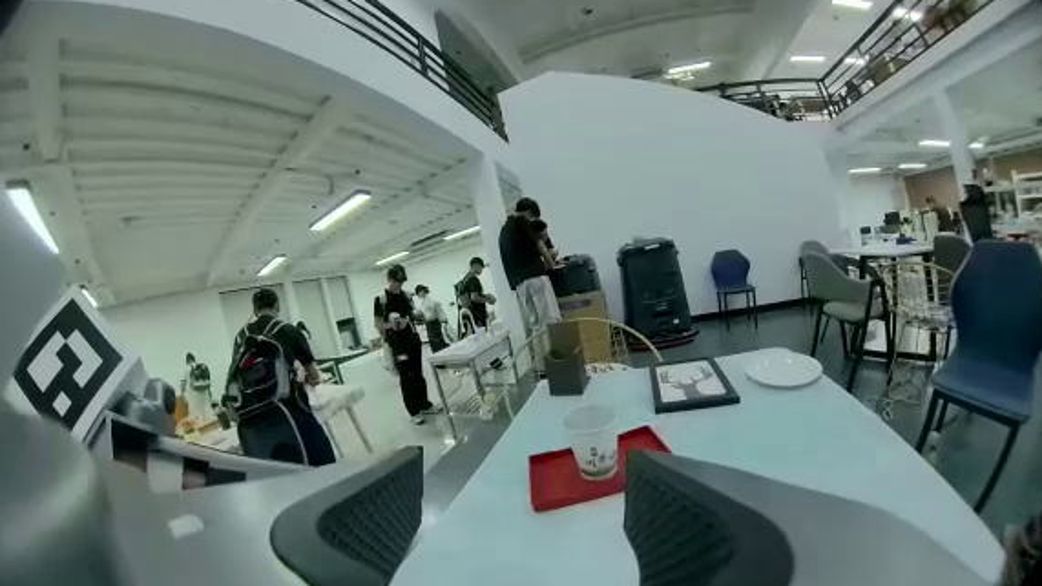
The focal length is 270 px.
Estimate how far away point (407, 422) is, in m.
2.52
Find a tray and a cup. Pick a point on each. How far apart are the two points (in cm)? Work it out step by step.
Tray: pixel (555, 481), depth ~ 35.2 cm
Cup: pixel (601, 460), depth ~ 32.0 cm
Offset in the image plane ~ 7.0 cm
Depth offset = 35.2 - 32.0 = 3.2 cm
Distance = sqrt(offset in the image plane**2 + depth offset**2) = sqrt(7.0**2 + 3.2**2) = 7.7 cm
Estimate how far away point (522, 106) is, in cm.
316.2
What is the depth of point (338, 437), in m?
2.55
